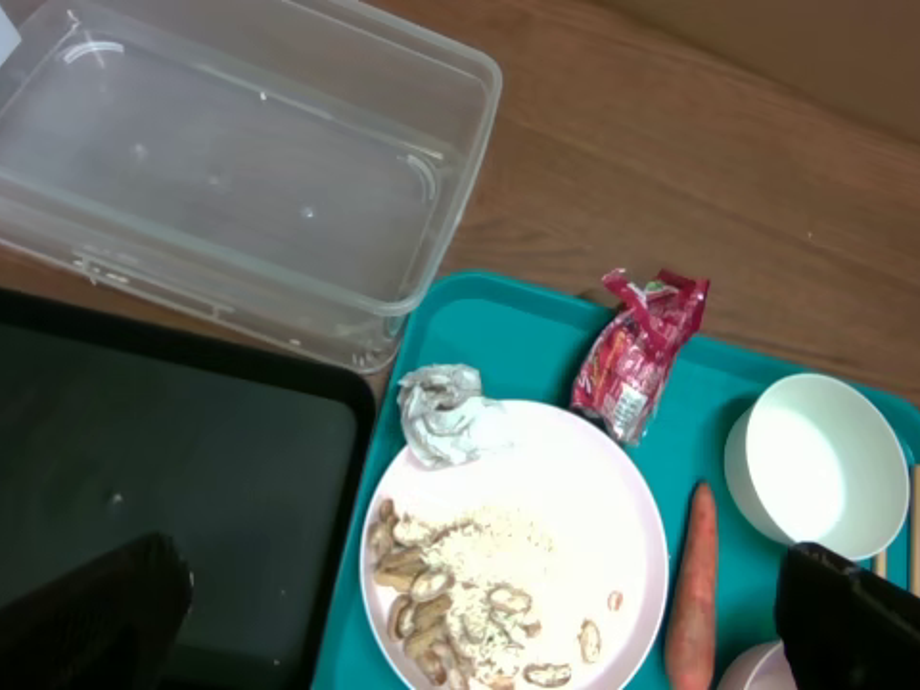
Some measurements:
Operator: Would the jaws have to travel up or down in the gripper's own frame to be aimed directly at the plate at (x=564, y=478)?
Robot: down
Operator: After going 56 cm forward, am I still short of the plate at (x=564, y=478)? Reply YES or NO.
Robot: NO
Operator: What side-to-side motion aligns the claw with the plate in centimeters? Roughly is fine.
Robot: 5 cm to the right
